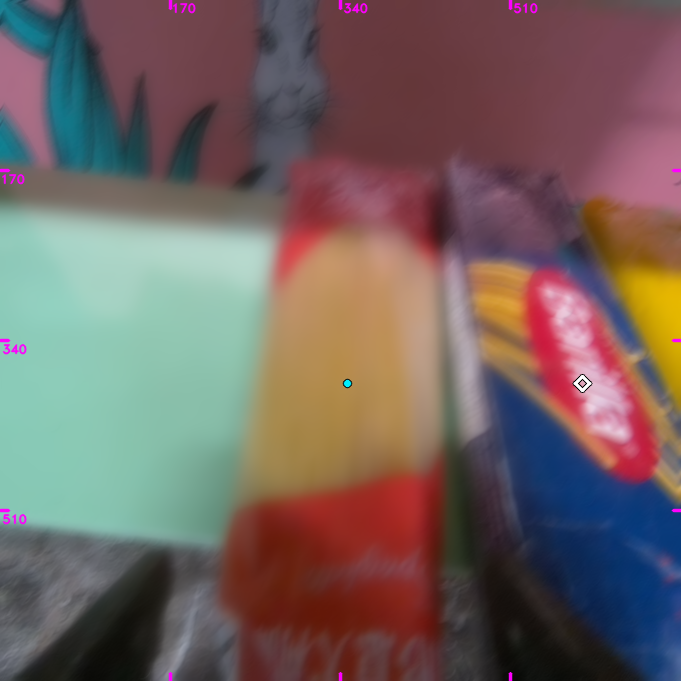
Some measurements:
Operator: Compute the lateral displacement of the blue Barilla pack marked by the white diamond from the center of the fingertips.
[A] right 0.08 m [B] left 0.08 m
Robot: A
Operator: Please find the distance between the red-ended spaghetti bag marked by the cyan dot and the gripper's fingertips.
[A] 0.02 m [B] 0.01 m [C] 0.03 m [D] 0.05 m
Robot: D
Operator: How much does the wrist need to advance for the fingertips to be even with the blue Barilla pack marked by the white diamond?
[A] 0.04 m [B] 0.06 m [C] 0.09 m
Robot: A
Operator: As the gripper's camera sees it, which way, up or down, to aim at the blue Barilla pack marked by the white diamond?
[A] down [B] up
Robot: B
